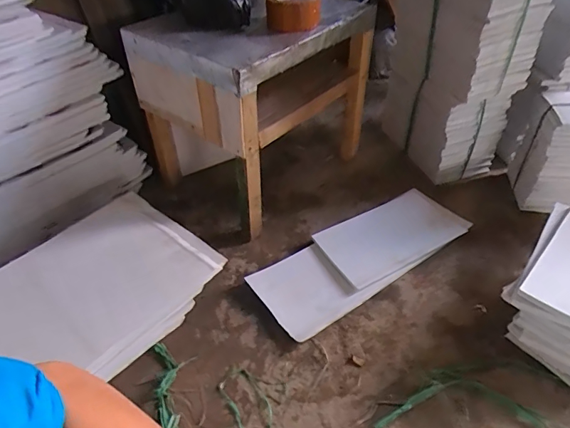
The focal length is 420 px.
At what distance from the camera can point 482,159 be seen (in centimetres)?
101.7

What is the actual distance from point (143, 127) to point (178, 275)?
1.361 ft

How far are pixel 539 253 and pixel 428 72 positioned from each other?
1.597 ft

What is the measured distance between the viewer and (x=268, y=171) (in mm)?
1088

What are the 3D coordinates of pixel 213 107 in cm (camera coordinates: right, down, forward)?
(-13.2, -19.5, 77.2)

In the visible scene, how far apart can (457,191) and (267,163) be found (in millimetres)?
484

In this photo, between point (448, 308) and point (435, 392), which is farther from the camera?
point (448, 308)

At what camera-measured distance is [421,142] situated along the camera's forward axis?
103.9 centimetres

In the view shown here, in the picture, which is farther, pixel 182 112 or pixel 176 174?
pixel 176 174

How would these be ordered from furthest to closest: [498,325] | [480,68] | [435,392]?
[480,68] → [498,325] → [435,392]

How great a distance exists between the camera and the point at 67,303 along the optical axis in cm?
71.2

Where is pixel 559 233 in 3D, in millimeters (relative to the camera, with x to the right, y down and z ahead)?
(477, 33, 714)

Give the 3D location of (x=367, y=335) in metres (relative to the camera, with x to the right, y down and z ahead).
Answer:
(0.145, 0.212, 0.728)

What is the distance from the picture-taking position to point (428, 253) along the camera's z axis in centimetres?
83.4

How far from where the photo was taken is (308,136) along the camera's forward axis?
1.20 m

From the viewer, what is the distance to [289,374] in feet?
2.24

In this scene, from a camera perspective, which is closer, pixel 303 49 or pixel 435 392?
pixel 435 392

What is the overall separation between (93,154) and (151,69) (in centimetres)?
23.5

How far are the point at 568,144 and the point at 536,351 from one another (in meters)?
0.45

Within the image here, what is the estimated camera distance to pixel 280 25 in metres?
0.79

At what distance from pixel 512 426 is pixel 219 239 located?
626mm

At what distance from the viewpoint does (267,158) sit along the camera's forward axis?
1.12 metres

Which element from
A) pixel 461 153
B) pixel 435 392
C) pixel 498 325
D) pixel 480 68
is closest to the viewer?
pixel 435 392
